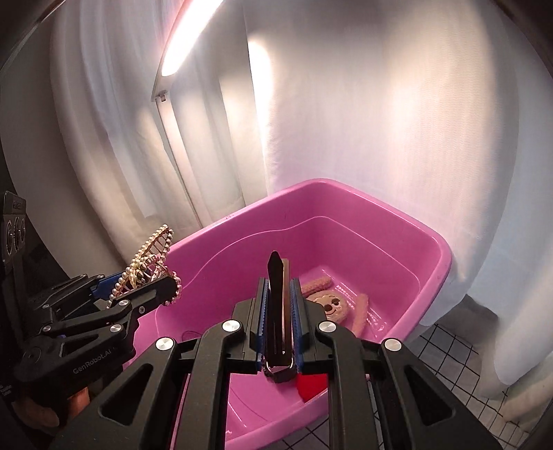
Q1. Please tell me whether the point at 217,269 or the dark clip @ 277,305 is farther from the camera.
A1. the point at 217,269

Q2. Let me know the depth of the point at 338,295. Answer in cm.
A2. 33.2 centimeters

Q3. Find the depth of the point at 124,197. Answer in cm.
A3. 43.7 centimeters

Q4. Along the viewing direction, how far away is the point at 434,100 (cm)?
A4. 12.3 centimeters

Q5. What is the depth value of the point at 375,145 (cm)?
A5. 25.3 centimeters

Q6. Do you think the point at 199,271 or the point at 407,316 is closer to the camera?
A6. the point at 407,316

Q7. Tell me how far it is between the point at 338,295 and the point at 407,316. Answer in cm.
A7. 19.5 centimeters

